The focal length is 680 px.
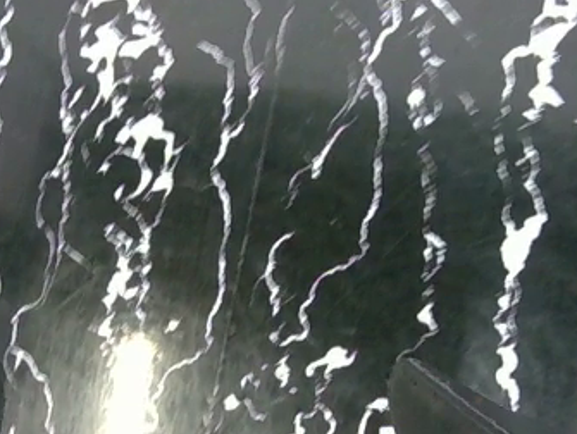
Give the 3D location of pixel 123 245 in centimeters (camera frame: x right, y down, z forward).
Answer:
(-8.7, 1.5, 34.6)

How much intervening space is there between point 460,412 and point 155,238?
0.253 meters

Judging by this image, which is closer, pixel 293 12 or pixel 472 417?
pixel 472 417

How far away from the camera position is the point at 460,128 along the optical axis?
0.337 meters

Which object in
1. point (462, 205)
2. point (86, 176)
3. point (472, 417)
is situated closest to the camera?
point (472, 417)

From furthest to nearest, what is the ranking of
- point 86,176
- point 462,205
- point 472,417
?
point 86,176 > point 462,205 > point 472,417

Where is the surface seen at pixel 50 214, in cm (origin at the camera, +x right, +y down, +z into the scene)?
(-12.8, -0.2, 35.4)

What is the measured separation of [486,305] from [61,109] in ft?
0.788

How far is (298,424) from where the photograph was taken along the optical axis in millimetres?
323

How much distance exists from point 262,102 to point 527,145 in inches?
5.01

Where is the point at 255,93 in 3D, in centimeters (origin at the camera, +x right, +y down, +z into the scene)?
(-1.8, -6.2, 35.1)

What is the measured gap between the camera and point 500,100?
337 mm

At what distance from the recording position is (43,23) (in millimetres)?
371

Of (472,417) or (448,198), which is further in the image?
(448,198)

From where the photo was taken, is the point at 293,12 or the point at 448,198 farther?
the point at 293,12

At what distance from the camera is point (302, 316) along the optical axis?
13.03 inches

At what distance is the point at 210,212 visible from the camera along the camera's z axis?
0.344 metres

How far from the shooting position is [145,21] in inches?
14.34

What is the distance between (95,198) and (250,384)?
12.7cm

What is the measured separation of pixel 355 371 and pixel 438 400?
0.675ft

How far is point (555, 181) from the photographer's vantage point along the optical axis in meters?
0.329

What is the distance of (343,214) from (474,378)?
98 millimetres

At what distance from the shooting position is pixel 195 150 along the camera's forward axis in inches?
13.78
